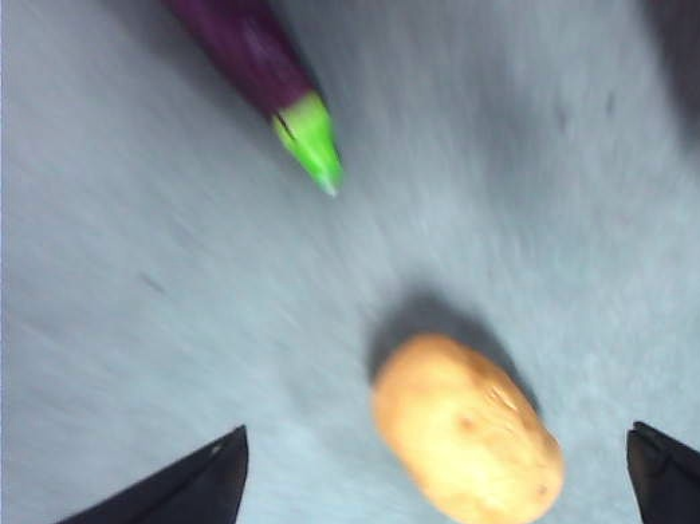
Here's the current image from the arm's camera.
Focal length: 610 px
the large tan-brown oval potato maximum length:
9 centimetres
depth reading for the large tan-brown oval potato:
23 centimetres
distance camera to the tabletop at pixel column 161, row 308:
26 centimetres
the large tan-brown oval potato span across:
6 centimetres
the large tan-brown oval potato at pixel column 467, row 432 → the tabletop length:
14 centimetres
